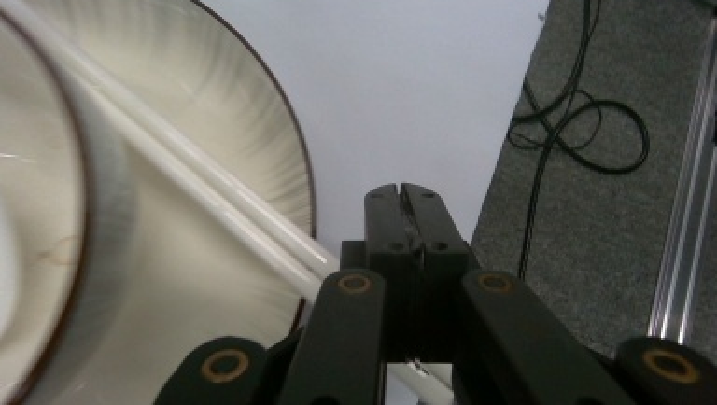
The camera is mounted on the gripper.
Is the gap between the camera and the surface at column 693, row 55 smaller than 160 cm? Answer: Yes.
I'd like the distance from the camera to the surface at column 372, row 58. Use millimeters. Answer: ~173 mm.
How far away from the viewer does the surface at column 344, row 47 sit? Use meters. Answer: ~0.172 m.
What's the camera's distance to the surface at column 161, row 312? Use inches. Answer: ~5.5 in.
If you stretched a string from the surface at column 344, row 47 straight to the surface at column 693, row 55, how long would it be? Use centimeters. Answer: ~120.5 cm.
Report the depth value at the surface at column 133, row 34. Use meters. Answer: ~0.146 m.
